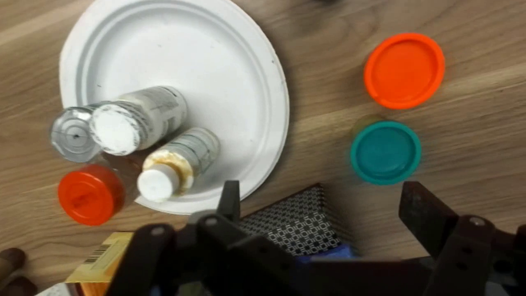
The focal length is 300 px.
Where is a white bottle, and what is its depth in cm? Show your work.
Pixel: (178, 163)
Endpoints: (165, 144), (191, 185)
Size in the image = √((191 − 165)² + (185 − 144)²) = 49 px
True size ≈ 3.8 cm
Depth = focal length × true size / size in the image = 300 × 3.8 / 49 = 23.3 cm
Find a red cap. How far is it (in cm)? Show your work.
Pixel: (92, 192)
Endpoints: (66, 212), (116, 175)
Size in the image = √((116 − 66)² + (212 − 175)²) = 62 px
True size ≈ 4.6 cm
Depth = focal length × true size / size in the image = 300 × 4.6 / 62 = 22.3 cm
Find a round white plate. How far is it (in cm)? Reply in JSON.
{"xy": [189, 44], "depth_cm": 27.3}
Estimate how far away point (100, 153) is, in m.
0.24
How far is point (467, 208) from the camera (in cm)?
28.6
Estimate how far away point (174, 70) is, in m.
0.28
